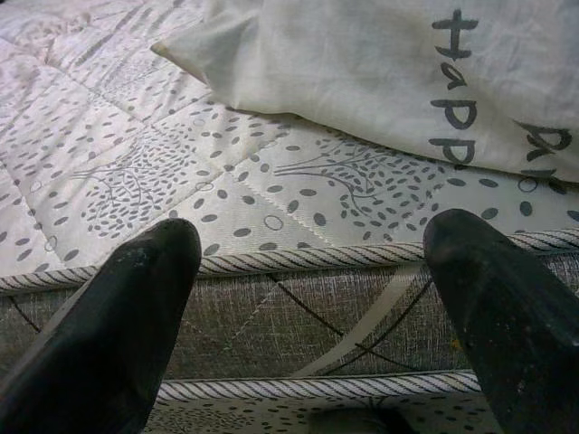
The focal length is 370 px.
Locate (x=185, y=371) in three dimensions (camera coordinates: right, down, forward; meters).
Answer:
(-0.056, 0.081, 0.193)

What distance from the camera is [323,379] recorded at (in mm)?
186

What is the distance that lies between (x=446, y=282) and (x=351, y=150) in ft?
0.458

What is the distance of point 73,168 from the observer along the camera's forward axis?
261mm

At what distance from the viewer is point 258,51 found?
246 millimetres

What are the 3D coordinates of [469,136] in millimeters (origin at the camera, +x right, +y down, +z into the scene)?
(86, -39, 179)

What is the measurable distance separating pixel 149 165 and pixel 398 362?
0.626ft

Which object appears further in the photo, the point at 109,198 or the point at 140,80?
the point at 140,80

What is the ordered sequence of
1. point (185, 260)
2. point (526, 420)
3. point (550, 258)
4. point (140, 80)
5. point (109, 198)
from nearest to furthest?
point (526, 420), point (185, 260), point (550, 258), point (109, 198), point (140, 80)

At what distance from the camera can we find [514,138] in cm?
16.7

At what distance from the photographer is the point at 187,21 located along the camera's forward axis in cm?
47.3

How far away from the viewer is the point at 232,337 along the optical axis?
0.178m

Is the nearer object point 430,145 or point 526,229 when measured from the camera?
point 526,229

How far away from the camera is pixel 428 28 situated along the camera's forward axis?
157 millimetres

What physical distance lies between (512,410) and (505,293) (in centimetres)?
2.1

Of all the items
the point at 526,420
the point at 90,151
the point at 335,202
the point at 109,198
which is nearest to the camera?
the point at 526,420

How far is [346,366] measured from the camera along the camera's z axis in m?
0.179

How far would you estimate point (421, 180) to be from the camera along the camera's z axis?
19.1cm

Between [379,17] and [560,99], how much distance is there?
8.6 cm

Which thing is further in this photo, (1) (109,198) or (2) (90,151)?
(2) (90,151)

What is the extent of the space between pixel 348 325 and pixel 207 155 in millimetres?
141

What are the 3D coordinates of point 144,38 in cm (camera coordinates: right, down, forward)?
(-18.3, -22.0, 45.4)

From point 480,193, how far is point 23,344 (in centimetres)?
24.5
